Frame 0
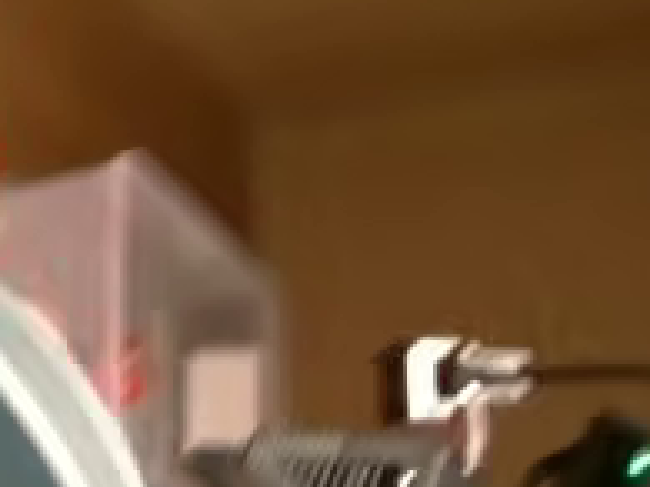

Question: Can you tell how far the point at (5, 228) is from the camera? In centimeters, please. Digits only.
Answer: 61.5

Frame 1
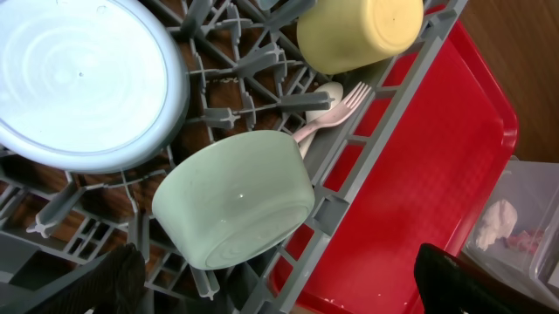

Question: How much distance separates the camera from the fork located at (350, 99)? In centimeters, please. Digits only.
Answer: 25.7

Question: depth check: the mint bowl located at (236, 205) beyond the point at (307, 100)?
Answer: No

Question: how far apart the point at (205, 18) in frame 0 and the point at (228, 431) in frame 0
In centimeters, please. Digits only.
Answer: 36.6

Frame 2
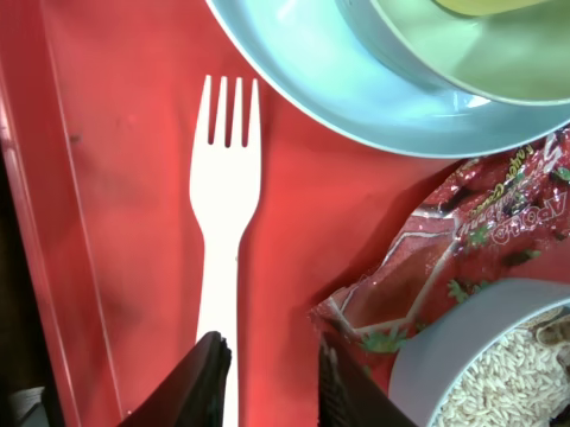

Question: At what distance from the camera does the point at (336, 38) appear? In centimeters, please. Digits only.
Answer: 13.7

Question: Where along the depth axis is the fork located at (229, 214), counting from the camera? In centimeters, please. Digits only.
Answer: 14.6

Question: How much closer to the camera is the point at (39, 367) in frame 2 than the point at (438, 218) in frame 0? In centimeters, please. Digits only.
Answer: 96.9

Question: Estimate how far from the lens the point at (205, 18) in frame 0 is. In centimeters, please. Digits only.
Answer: 96.4

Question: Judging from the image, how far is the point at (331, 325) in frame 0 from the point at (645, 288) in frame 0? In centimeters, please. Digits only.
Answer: 29.9

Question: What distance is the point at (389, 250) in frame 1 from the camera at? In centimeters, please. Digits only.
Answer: 39.1

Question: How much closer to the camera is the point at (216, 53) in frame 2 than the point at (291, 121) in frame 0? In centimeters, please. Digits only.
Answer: 104.3

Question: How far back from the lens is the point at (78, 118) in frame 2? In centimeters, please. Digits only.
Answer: 13.2

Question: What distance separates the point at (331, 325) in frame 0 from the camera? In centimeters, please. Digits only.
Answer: 111.8

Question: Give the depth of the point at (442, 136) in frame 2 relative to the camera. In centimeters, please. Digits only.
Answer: 14.2

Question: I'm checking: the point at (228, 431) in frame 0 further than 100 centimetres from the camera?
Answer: No

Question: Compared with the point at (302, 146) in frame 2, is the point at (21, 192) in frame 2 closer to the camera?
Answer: Yes

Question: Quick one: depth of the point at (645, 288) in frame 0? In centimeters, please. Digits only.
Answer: 105.5

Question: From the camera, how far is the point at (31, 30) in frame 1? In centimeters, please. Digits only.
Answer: 13.3

